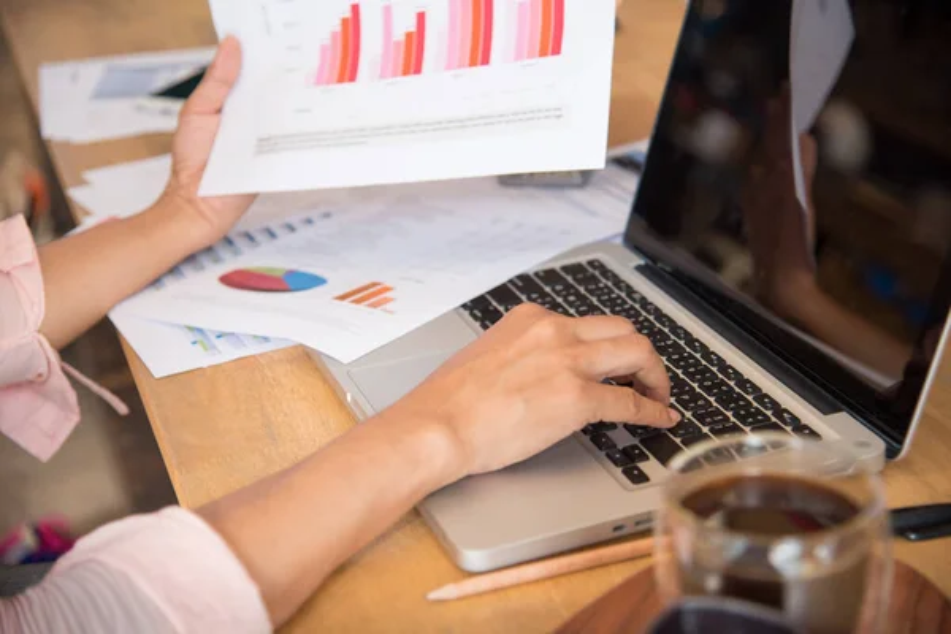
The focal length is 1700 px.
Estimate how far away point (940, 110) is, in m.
0.809
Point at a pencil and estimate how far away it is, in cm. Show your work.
Location: (544, 569)
Endpoints: (427, 596), (652, 544)
Apparent span = sqrt((652 - 427)^2 + (596 - 544)^2) = 231 px
True span: about 10.4 cm
Depth = focal length * true span / apparent span = 1700 * 10.4 / 231 = 76.5 cm
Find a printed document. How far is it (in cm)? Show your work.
Location: (390, 262)
Endpoints: (124, 309), (628, 200)
Apparent span = sqrt((628 - 124)^2 + (309 - 200)^2) = 516 px
True span: about 31.2 cm
Depth = focal length * true span / apparent span = 1700 * 31.2 / 516 = 102.8 cm
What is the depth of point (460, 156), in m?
0.971
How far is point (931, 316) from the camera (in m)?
0.806
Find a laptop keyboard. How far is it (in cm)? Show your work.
Location: (679, 352)
Endpoints: (517, 276), (818, 438)
Apparent span = sqrt((818 - 517)^2 + (438 - 276)^2) = 342 px
True span: about 17.6 cm
Depth = focal length * true span / apparent span = 1700 * 17.6 / 342 = 87.5 cm
